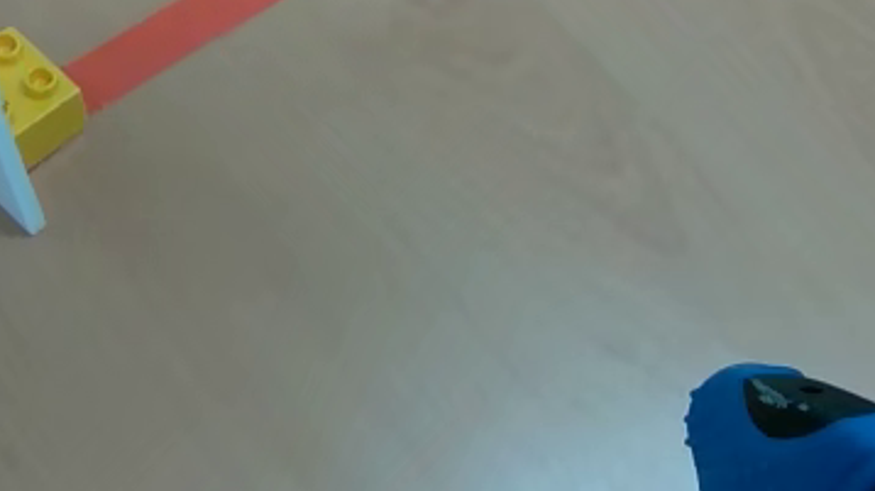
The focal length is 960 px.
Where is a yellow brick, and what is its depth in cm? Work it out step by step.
Location: (30, 91)
Opposite edges: (14, 27), (59, 148)
Span in pixels = √((59 − 14)² + (148 − 27)²) = 129 px
Real span ≈ 3.7 cm
Distance = focal length × real span ÷ span in pixels = 960 × 3.7 ÷ 129 = 27.5 cm
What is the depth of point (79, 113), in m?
0.294
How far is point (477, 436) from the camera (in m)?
0.283
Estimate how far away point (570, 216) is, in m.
0.309
